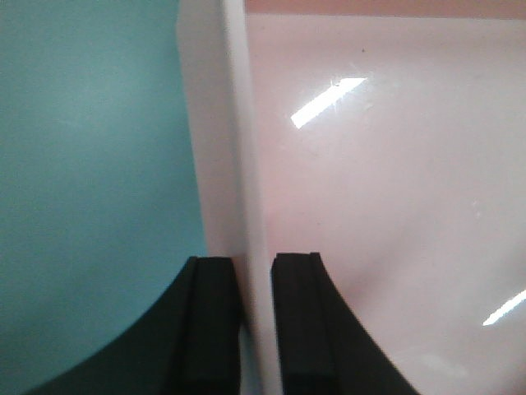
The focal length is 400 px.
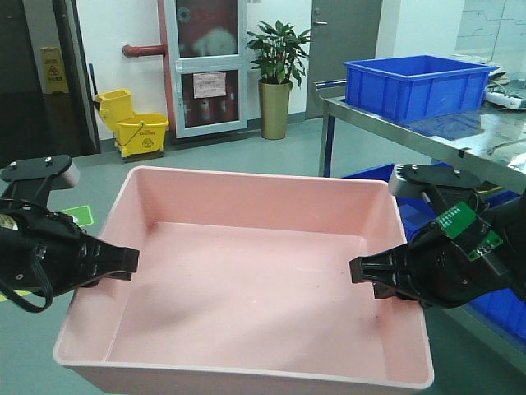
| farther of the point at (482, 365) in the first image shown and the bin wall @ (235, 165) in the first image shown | The point at (482, 365) in the first image shown |
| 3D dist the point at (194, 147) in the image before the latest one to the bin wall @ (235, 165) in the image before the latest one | 4.0in |
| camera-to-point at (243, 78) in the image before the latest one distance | 3.8in |
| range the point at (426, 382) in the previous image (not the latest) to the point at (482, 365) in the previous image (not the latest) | 1.4in |
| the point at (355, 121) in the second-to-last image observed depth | 9.2in |
